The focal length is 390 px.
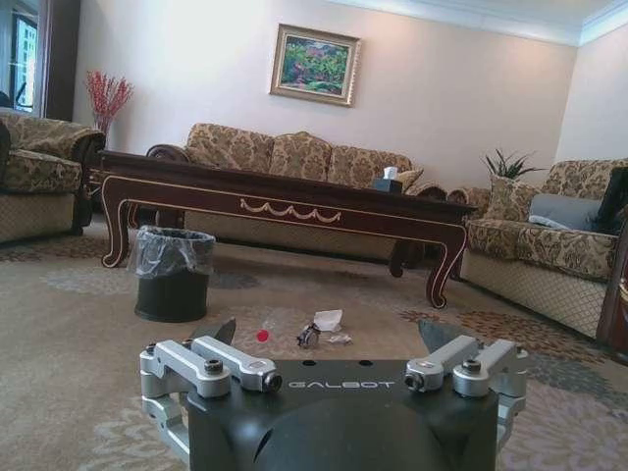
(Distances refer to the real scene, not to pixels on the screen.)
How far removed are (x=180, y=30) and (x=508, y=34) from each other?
10.445 ft

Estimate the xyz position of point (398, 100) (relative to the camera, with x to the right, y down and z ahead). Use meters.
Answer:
(0.876, -1.349, 3.753)

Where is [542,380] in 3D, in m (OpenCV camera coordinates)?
(0.687, 0.420, 1.124)

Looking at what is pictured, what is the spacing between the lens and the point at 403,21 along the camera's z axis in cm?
367.7

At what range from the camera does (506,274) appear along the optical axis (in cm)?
211.9

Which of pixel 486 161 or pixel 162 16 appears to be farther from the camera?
pixel 486 161

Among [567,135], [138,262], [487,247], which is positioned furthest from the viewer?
[567,135]

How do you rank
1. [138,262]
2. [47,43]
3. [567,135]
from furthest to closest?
[567,135]
[47,43]
[138,262]

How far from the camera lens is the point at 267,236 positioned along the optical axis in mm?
2891

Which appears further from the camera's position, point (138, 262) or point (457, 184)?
point (457, 184)

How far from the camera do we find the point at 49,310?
1122mm

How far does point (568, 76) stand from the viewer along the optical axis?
3.849m

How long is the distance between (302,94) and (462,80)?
1.592 meters

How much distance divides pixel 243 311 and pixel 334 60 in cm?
304.5

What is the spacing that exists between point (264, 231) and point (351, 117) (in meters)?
1.614

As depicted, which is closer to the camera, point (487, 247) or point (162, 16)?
point (487, 247)

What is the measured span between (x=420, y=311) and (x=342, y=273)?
0.744 metres

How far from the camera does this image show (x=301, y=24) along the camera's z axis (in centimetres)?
361.2

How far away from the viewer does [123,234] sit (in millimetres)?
1714

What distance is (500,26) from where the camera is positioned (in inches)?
147.63

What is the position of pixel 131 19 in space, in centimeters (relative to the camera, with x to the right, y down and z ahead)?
(-163.3, -201.8, 350.2)

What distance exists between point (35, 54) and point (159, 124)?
3.400 ft

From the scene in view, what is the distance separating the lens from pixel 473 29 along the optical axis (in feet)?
12.254
